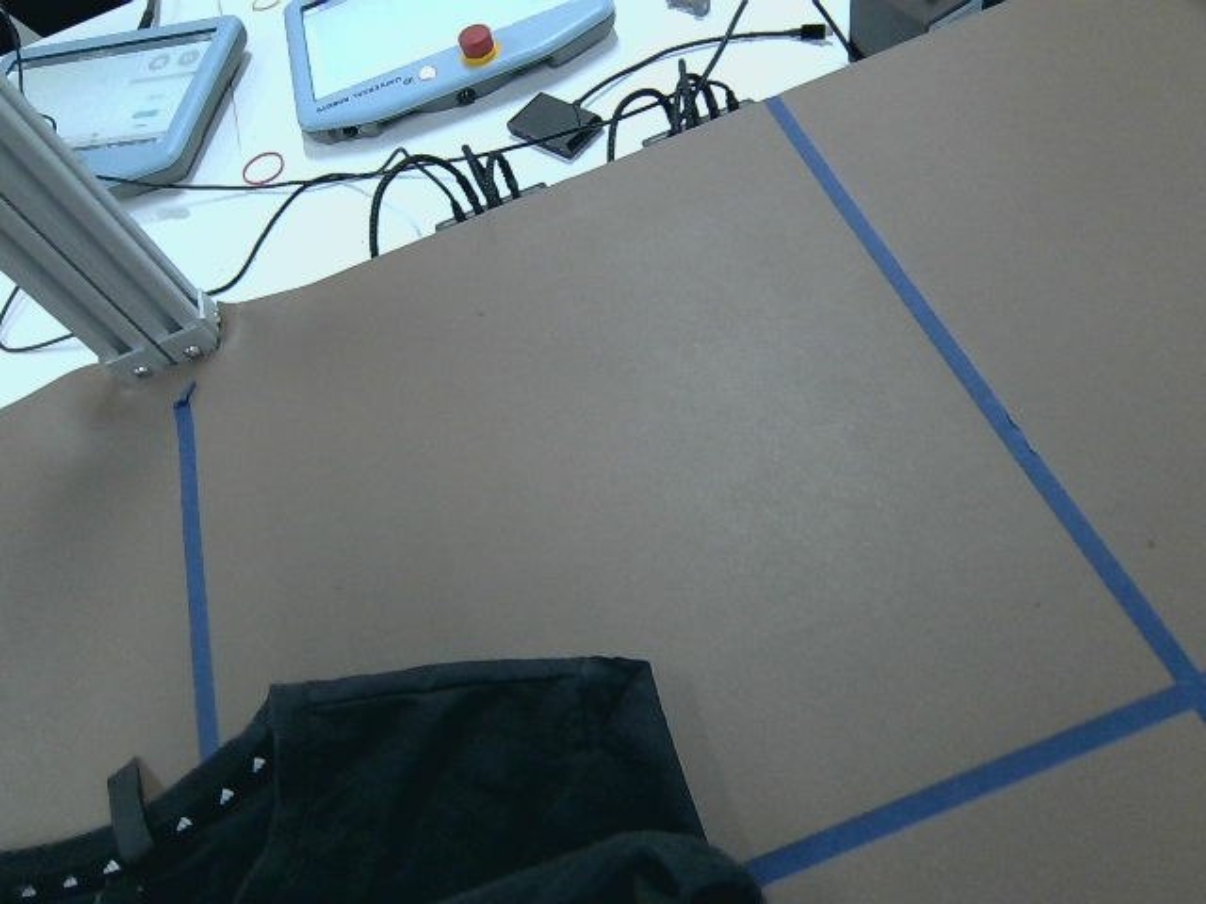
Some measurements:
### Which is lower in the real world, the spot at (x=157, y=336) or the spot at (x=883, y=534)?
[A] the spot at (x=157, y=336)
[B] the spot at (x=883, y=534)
[B] the spot at (x=883, y=534)

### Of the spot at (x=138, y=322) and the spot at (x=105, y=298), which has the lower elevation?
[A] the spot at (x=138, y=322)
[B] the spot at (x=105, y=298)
[A] the spot at (x=138, y=322)

